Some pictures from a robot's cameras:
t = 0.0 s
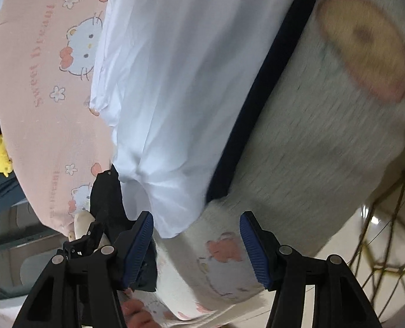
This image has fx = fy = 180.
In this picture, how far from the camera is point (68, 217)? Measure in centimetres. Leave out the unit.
64.8
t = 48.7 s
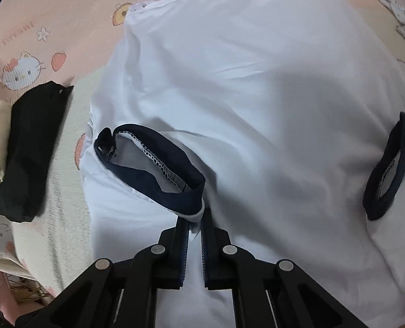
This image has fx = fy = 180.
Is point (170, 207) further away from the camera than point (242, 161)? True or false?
false
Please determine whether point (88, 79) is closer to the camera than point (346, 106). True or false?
false
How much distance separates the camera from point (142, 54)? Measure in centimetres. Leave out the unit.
20.5
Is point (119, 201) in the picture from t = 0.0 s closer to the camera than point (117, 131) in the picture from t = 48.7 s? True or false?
false
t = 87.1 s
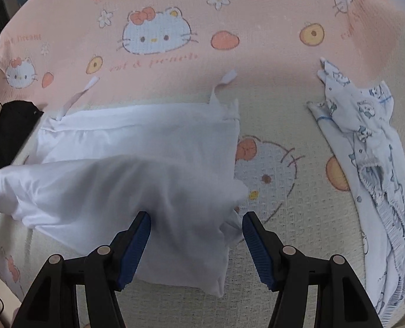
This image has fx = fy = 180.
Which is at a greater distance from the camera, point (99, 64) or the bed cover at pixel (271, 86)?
point (99, 64)
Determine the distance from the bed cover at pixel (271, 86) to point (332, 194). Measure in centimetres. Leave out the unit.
19.4
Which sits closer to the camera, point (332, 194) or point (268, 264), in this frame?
point (268, 264)
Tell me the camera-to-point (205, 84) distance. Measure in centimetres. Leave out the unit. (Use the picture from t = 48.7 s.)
16.5
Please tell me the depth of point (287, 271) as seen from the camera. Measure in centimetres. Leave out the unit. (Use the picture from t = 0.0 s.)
5.9
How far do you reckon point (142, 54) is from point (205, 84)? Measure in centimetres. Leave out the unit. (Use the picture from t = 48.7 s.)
11.8
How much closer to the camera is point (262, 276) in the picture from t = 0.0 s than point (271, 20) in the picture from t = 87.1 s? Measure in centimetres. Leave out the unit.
26.8
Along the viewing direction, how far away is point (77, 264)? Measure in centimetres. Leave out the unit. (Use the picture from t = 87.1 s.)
6.0
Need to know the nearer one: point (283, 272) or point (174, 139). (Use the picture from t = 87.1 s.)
point (283, 272)
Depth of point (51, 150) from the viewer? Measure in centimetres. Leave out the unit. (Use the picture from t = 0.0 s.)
47.1
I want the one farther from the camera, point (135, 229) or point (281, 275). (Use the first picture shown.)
point (135, 229)
